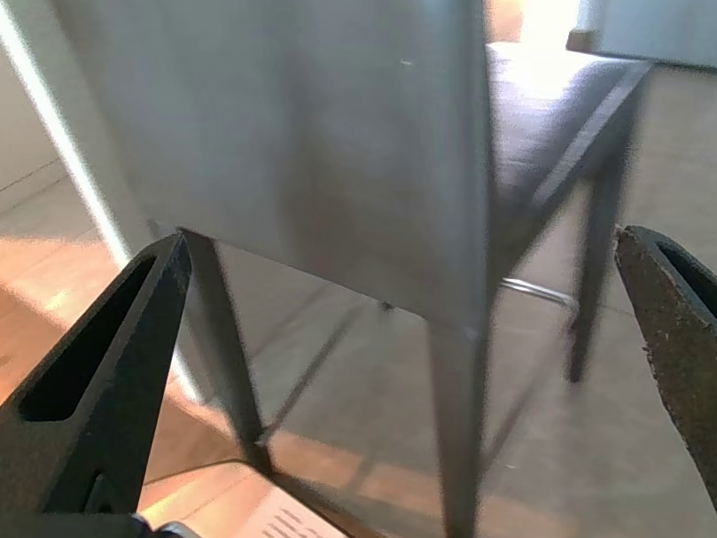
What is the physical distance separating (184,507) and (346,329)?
0.427 metres

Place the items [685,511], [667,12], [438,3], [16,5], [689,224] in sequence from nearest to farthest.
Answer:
[438,3] < [16,5] < [685,511] < [689,224] < [667,12]

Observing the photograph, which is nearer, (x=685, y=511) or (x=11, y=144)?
(x=685, y=511)

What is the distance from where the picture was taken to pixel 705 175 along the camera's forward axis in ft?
4.456

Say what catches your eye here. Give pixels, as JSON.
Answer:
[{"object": "backrest", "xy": [291, 122]}]

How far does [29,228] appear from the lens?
1.544 meters

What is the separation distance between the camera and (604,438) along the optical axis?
884 millimetres

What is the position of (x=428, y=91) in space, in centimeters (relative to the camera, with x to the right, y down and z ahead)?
(3.3, -8.2, 26.2)

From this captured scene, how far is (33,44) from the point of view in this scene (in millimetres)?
606

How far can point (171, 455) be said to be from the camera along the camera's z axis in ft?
3.145

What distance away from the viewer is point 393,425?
3.117ft

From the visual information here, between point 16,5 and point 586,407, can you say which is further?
point 586,407

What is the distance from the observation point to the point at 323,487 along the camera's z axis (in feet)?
2.905

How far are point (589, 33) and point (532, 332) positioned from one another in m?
1.360

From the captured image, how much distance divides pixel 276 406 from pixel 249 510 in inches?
7.48

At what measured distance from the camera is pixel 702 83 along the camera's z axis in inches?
65.94

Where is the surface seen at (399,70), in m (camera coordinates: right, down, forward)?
(0.019, -0.092, 0.262)

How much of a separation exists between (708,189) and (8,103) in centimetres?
183.3
